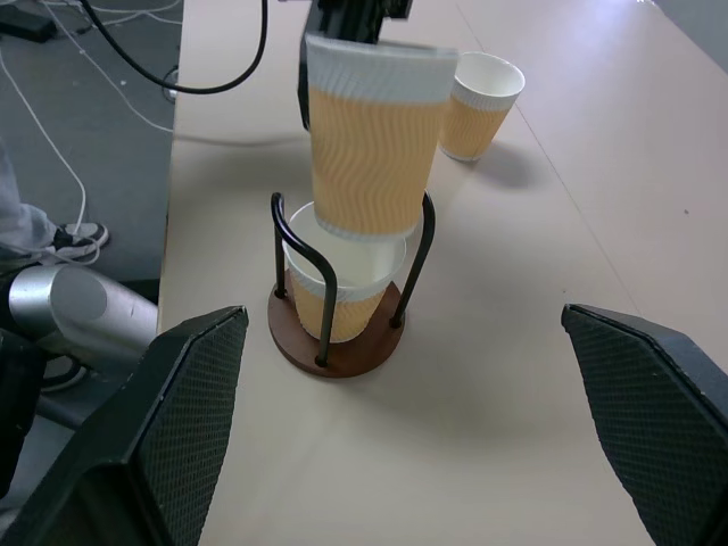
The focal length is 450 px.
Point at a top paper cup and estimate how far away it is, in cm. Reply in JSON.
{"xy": [378, 97], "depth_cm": 17.4}
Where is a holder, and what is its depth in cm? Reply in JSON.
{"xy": [347, 358], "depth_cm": 31.5}
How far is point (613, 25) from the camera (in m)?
0.72
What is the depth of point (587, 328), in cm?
9.4
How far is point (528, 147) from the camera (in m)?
0.50
